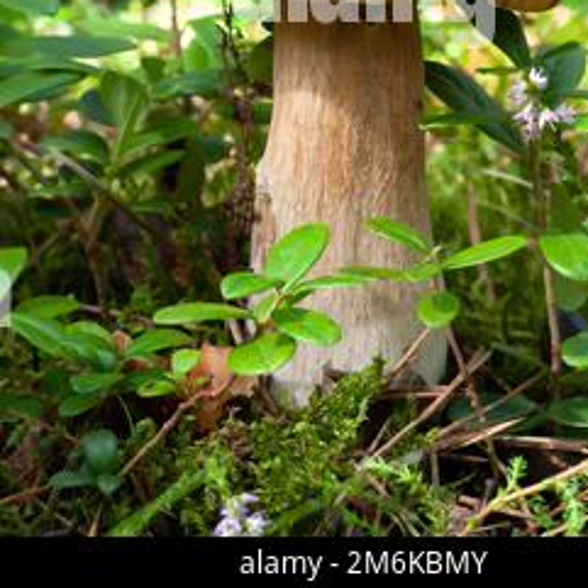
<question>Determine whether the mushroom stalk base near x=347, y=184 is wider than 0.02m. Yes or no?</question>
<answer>Yes.</answer>
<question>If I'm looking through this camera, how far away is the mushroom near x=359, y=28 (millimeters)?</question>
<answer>497mm.</answer>
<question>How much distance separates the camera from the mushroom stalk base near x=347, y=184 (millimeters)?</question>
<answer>503mm.</answer>
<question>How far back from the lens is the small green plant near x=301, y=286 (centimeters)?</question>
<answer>43.9cm.</answer>
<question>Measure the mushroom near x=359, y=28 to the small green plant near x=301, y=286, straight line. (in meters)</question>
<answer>0.083m.</answer>
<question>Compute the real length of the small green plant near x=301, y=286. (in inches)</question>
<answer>3.3in.</answer>
